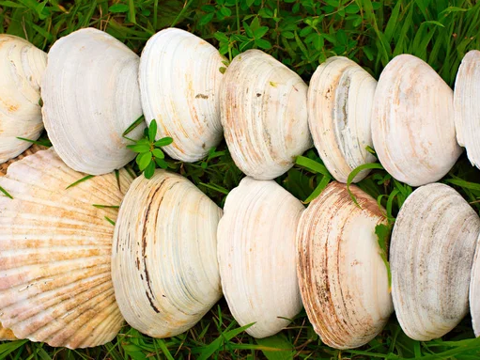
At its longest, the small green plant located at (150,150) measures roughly 3.4 cm.
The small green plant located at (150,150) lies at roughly 48.9 cm from the camera.
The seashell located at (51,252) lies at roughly 49.9 cm from the camera.
